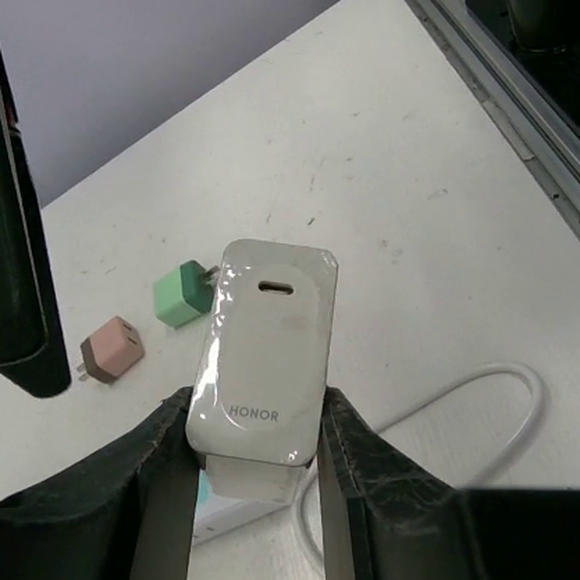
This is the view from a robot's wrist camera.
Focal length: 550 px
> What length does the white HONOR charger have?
6.5 cm.
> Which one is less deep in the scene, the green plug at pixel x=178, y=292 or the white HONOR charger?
The white HONOR charger is nearer the lens.
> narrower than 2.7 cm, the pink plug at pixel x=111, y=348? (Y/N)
N.
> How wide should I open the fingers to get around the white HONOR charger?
Something like 2.8 cm.
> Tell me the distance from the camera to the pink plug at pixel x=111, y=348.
Somewhere near 45.9 cm.
